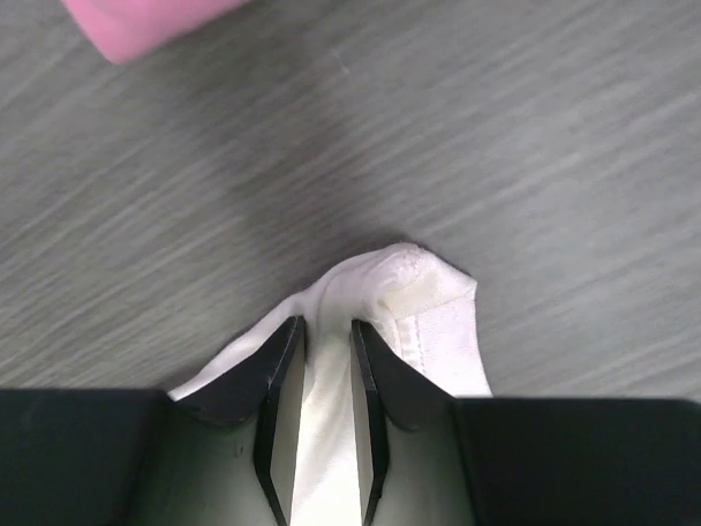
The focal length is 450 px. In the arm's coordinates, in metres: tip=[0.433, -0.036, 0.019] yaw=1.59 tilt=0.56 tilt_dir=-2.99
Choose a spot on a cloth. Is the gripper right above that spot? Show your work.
Cloth: at (417, 300)
Going straight down, the gripper lands at: (325, 330)
Gap right in the image: about 0.029 m
Gap up in the image: about 0.012 m
Image right, in the arm's axes = (cos(yaw), sin(yaw)) = (cos(1.59), sin(1.59)) = (-0.019, 1.000)
Image up, in the arm's axes = (-sin(yaw), cos(yaw)) = (-1.000, -0.019)
Move = gap right * image right + gap up * image up = 0.029 * (-0.019, 1.000) + 0.012 * (-1.000, -0.019) = (-0.013, 0.029) m
Target = tip + move = (0.433, -0.036) + (-0.013, 0.029) = (0.420, -0.007) m
Distance to move = sqrt((-0.013)^2 + 0.029^2) = 0.032 m
Lined up (within 0.02 m)? 0.032 >= 0.02, so no
